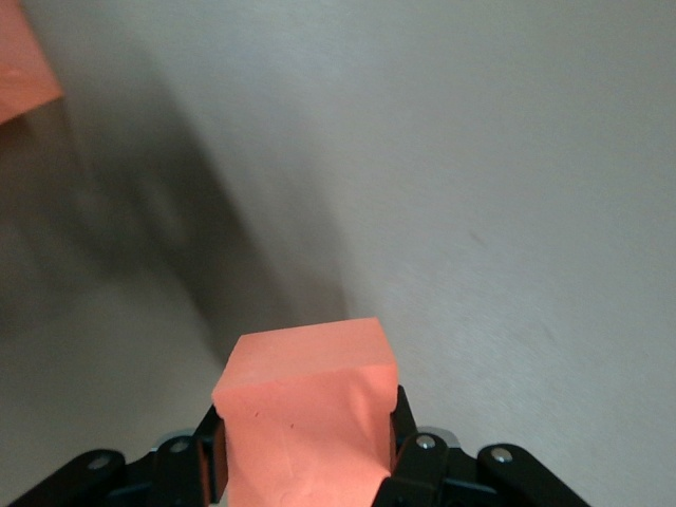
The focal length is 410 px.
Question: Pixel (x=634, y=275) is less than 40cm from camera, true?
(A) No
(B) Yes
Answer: B

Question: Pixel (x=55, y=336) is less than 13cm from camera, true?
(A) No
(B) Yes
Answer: A

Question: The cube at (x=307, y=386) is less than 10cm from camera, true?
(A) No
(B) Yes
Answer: A

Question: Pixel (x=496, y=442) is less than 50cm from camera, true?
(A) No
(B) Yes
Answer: B

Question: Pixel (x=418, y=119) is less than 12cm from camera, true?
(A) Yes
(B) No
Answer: B

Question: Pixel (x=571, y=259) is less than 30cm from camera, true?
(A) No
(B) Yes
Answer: B

